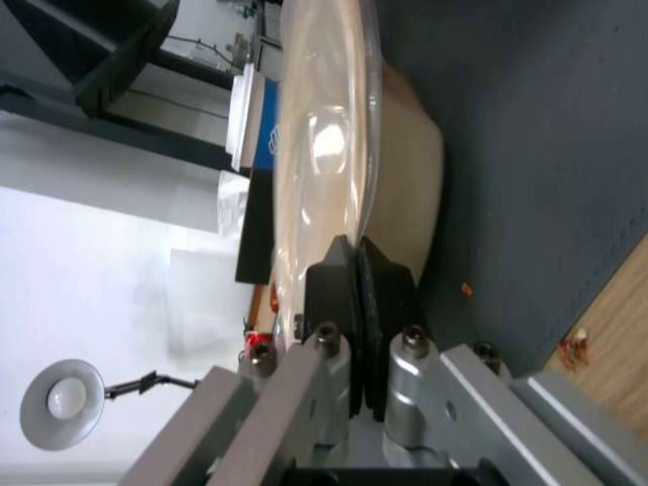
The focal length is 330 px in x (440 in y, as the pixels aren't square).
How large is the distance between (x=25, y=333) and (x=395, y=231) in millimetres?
1084

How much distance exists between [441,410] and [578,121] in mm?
99

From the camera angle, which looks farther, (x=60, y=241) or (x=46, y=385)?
(x=60, y=241)

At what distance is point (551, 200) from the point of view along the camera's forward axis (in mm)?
126

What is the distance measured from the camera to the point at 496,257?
148 millimetres

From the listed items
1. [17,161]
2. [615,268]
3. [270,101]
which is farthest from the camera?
[17,161]

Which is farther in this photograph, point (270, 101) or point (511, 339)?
point (270, 101)

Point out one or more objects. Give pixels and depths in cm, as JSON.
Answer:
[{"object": "blue paper cup", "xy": [260, 131], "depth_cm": 34.6}, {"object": "beige dish", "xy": [398, 169], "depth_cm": 15.6}]

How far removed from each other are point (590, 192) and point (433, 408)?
8.3cm

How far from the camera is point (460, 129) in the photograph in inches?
7.18

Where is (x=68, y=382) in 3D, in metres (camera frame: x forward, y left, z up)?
(0.615, 0.486, -0.194)

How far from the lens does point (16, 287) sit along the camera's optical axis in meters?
0.787

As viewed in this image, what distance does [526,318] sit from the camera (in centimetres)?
13.0

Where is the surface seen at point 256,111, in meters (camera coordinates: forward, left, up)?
(0.339, 0.071, 0.105)

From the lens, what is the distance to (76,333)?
878 mm

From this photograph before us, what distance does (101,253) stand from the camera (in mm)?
784

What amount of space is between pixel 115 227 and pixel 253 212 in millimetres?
349

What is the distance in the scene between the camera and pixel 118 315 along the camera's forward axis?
2.876 ft
